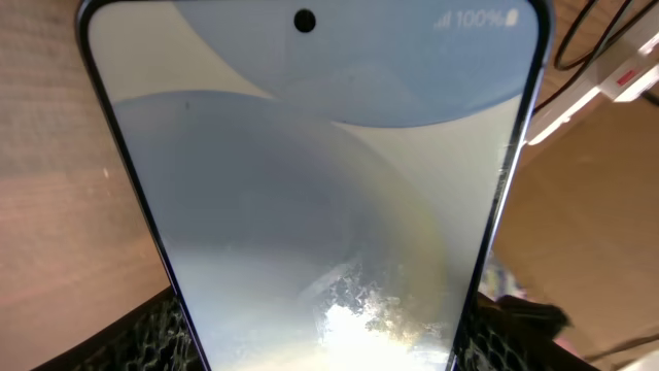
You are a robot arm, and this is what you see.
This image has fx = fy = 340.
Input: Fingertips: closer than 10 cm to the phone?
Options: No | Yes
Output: Yes
